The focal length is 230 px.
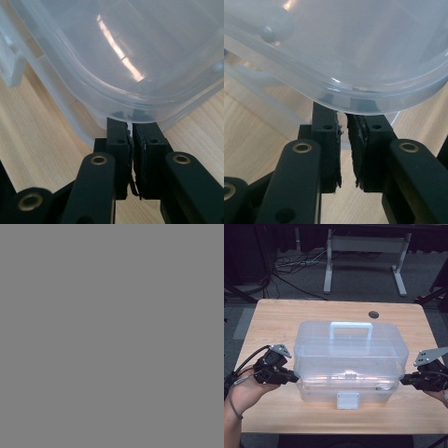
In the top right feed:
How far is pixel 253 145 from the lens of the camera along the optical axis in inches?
8.35

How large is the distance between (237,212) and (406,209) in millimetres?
49

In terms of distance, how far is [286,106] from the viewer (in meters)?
0.224

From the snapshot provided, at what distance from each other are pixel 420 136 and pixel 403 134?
0.020 meters

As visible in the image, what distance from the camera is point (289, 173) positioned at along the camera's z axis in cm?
6.4

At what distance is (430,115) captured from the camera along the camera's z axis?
0.877 ft

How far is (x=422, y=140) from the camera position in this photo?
25.6cm

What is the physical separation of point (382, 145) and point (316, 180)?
0.107 feet

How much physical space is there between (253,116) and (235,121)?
18 mm

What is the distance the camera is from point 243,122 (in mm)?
215

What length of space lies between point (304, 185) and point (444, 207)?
3.4 centimetres

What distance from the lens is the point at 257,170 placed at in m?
0.207

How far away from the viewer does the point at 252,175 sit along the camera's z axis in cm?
20.5

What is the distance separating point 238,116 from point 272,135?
0.037m

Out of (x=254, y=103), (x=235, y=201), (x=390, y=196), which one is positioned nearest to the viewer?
(x=235, y=201)

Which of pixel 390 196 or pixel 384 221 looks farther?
pixel 384 221

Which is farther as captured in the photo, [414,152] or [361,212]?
[361,212]

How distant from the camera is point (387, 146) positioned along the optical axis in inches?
3.26

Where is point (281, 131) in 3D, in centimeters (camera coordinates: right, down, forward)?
(-5.4, 1.8, 22.0)

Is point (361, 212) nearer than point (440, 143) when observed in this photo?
Yes

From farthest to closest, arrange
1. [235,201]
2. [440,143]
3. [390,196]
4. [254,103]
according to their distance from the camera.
[440,143]
[254,103]
[390,196]
[235,201]

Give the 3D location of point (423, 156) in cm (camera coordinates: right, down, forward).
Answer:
(2.7, 1.4, 7.3)

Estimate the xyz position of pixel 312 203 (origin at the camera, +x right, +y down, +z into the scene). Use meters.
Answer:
(-0.006, 0.022, 0.054)
